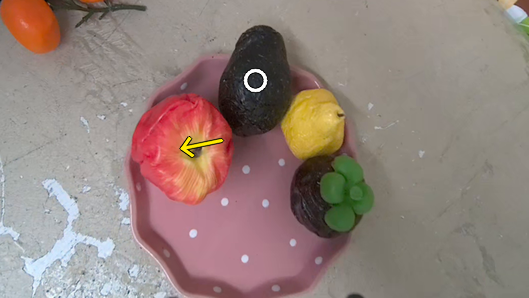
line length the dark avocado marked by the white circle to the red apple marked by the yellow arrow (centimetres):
7
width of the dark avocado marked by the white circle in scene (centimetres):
6
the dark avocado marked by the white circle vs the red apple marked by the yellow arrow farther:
dark avocado
